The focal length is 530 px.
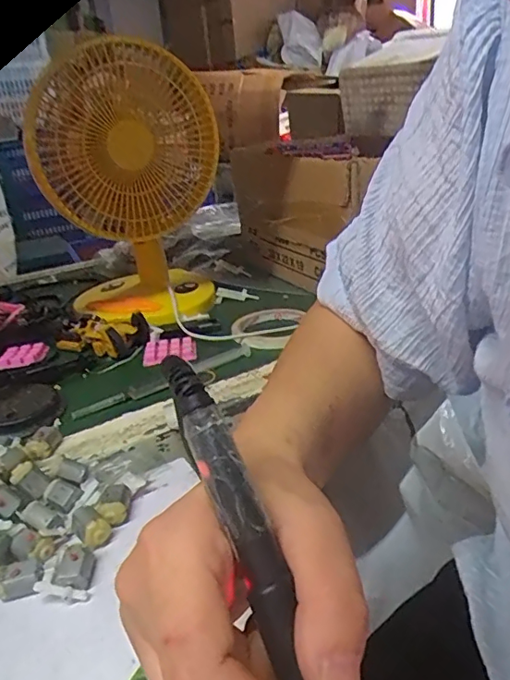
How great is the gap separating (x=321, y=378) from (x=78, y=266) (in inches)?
28.73

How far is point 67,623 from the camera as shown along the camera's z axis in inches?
12.29

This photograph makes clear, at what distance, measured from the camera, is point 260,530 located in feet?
0.562

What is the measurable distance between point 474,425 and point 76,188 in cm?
53.7

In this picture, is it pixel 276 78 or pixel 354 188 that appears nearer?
pixel 354 188

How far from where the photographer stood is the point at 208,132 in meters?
0.647

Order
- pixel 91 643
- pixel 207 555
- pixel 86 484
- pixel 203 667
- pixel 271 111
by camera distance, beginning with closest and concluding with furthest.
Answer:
pixel 203 667
pixel 207 555
pixel 91 643
pixel 86 484
pixel 271 111

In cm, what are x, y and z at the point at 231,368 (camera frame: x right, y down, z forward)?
(-2.5, 3.0, 56.8)

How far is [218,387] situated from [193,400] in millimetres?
326

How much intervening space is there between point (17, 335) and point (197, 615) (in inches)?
22.87

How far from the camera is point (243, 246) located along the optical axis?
88.2 cm

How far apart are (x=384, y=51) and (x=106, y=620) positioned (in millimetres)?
1310

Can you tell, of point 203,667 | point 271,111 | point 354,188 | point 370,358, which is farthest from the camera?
point 271,111

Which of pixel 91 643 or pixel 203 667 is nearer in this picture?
pixel 203 667

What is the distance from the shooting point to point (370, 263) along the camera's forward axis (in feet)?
1.074

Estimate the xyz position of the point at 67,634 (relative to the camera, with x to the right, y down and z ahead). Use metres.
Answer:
(-0.107, 0.169, 0.306)

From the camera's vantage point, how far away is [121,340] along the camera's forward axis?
2.000 ft

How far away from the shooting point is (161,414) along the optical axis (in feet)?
1.537

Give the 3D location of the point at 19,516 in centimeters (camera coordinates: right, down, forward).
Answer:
(-16.5, 12.3, 37.3)

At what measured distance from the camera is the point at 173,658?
0.144 meters

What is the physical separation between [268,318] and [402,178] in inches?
15.64

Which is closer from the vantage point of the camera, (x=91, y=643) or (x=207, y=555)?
(x=207, y=555)

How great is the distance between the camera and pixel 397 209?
0.956 feet
